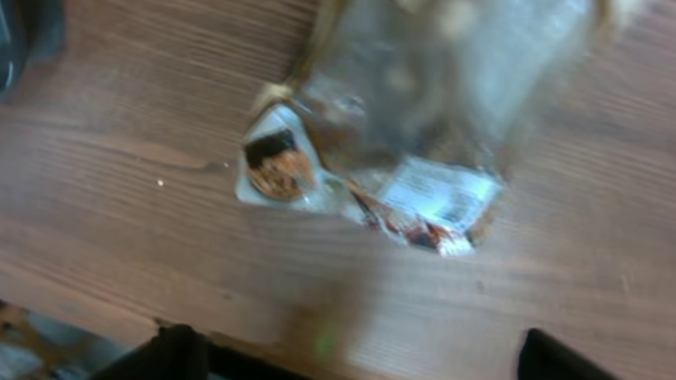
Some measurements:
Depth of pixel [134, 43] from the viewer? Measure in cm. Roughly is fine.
About 24 centimetres.
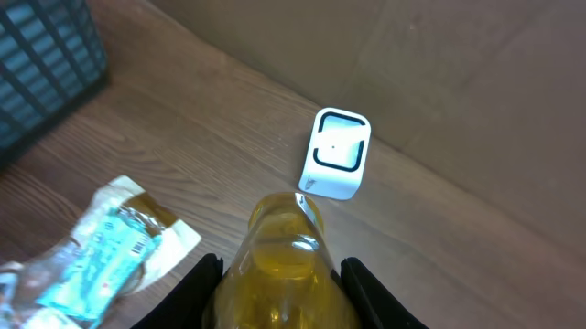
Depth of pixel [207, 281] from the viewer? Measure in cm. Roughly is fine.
About 8 centimetres.
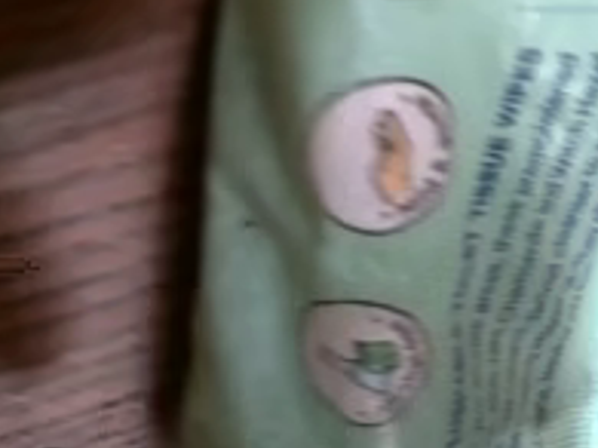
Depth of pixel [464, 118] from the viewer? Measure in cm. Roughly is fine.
About 7 centimetres.
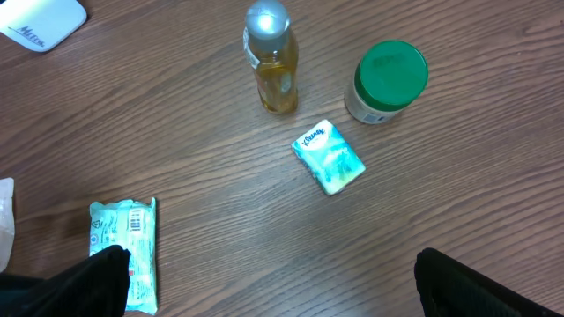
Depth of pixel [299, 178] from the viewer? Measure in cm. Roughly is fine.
About 35 centimetres.
